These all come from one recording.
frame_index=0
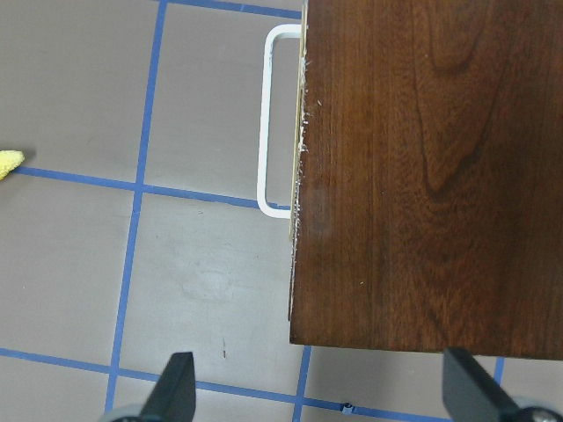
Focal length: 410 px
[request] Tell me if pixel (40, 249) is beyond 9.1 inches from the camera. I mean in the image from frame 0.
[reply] yes
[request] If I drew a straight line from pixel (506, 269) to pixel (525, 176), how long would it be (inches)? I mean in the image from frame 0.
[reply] 2.8 inches
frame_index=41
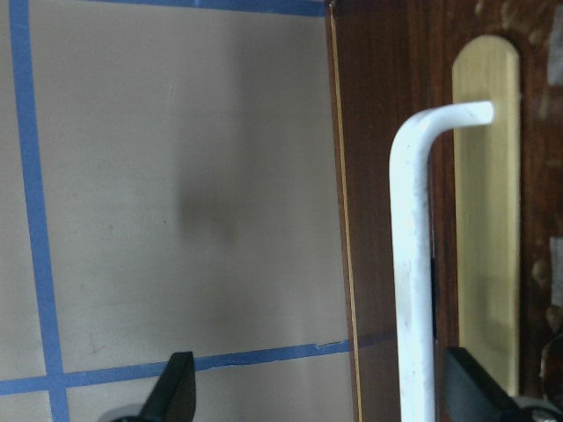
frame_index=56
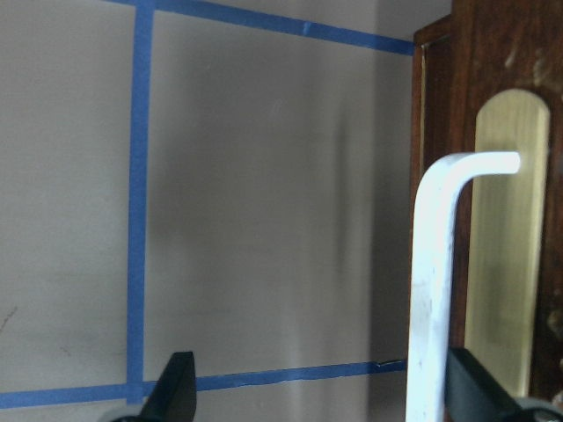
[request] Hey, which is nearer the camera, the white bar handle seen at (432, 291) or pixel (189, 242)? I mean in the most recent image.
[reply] the white bar handle seen at (432, 291)
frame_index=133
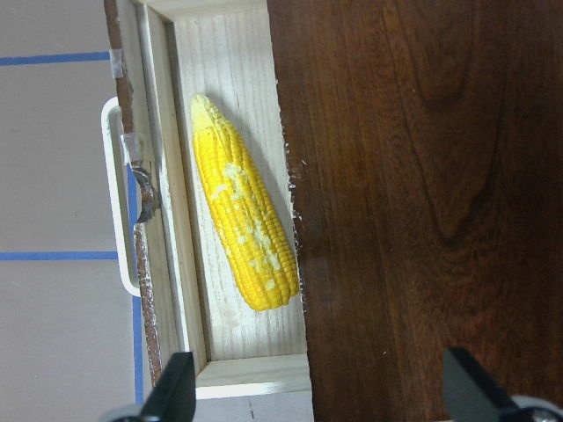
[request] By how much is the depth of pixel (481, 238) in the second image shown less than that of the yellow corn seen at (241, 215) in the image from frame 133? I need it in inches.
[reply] 6.9 inches
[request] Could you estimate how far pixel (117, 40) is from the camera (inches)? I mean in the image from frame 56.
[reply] 9.5 inches
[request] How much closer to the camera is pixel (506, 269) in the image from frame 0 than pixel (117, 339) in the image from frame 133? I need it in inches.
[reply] 7.8 inches
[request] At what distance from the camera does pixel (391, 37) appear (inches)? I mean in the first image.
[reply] 11.8 inches
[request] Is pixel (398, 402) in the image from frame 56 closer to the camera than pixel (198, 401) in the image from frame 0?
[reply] yes
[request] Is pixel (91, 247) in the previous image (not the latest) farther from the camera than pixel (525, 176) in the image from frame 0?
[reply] no
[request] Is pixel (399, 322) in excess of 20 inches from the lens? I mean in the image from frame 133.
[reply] no
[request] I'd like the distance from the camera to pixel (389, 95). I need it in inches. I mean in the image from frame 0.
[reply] 11.8 inches
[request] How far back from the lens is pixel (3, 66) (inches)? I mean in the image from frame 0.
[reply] 20.6 inches
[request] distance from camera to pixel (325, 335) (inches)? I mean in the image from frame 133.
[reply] 10.6 inches
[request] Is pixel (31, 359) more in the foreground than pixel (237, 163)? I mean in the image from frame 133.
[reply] no
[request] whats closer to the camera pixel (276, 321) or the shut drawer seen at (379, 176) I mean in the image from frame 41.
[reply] the shut drawer seen at (379, 176)
